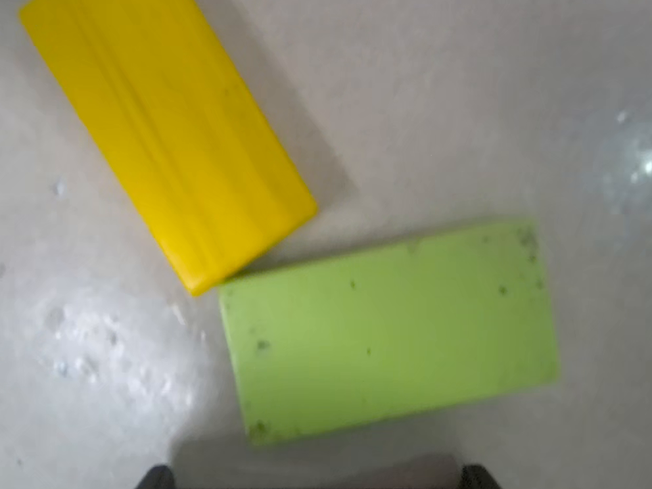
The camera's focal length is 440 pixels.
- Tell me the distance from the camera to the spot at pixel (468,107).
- 3.7 inches
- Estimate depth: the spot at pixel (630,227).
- 3.8 inches
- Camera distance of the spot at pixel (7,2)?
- 3.7 inches
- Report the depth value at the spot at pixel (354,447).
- 3.9 inches
